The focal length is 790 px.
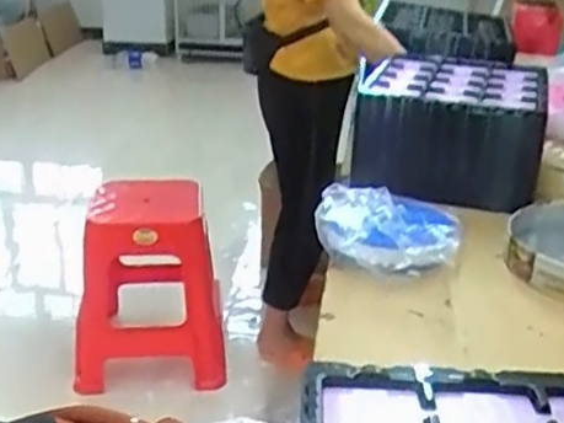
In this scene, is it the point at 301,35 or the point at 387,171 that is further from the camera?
the point at 301,35

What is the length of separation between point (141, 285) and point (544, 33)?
1.400 m

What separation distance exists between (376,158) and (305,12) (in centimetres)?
46.2

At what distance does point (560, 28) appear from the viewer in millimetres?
2365

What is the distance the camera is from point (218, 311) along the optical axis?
228.6 centimetres

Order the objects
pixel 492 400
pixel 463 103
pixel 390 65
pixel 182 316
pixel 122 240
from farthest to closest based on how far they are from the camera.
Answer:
pixel 182 316 > pixel 122 240 > pixel 390 65 > pixel 463 103 > pixel 492 400

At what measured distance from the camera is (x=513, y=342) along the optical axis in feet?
3.368

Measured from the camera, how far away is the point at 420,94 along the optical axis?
57.23 inches

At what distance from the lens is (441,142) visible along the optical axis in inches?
55.92

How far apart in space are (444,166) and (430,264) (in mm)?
350

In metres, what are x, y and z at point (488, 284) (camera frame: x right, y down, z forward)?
(0.300, 0.106, 1.151)

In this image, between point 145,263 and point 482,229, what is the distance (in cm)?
105.1

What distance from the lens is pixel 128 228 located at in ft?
6.352

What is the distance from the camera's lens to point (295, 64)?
1851mm

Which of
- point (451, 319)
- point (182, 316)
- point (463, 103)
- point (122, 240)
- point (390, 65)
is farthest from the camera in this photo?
point (182, 316)

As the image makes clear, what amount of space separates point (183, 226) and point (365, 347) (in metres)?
1.015

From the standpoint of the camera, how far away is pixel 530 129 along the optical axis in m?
1.318

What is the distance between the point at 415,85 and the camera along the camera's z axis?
1.486m

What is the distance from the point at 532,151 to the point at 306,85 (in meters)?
0.767

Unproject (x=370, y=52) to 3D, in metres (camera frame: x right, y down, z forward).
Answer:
(0.192, -0.346, 1.718)

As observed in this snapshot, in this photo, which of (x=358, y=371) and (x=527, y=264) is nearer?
(x=358, y=371)

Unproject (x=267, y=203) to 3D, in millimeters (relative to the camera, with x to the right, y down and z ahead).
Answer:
(-49, -27, 2615)
